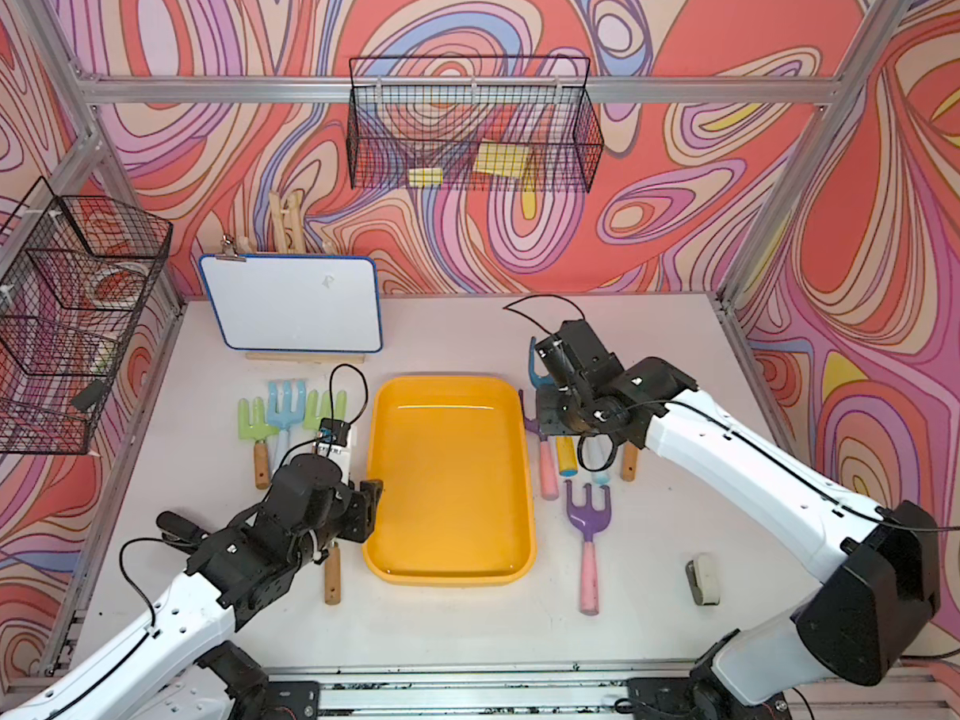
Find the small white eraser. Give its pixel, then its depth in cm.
(704, 583), 82.7 cm
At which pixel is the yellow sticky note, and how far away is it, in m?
(495, 158), 0.910 m
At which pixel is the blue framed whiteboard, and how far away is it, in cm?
(324, 304), 99.4 cm
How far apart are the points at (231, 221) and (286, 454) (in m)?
0.68
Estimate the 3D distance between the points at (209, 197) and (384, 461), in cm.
58.6
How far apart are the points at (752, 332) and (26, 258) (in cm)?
127.9
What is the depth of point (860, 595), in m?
0.41
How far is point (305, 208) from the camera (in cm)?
110.3
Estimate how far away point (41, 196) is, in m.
0.83
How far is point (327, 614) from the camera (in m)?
0.83
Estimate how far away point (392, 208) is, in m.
1.11
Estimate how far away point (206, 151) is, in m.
1.01
